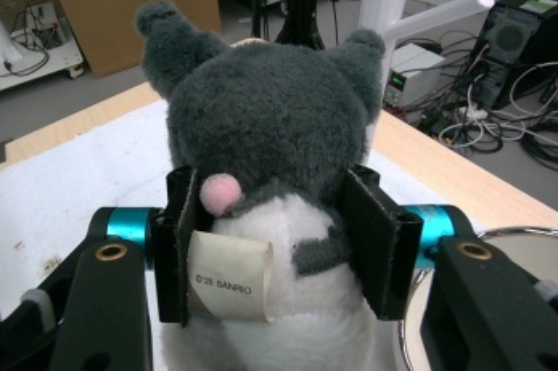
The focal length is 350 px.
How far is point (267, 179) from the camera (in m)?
0.082
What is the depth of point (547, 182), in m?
1.109
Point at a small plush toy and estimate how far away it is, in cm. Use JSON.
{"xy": [274, 103], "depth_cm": 8.2}
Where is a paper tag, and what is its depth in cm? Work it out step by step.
Position in the image: (229, 260)
Endpoints: (227, 319), (231, 237)
Size in the image = sqrt((231 - 227)**2 + (319 - 237)**2) = 82 px
Real size ~ 1.8 cm
Distance = focal length * real size / size in the image = 350 * 1.8 / 82 = 7.7 cm
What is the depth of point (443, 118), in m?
1.323
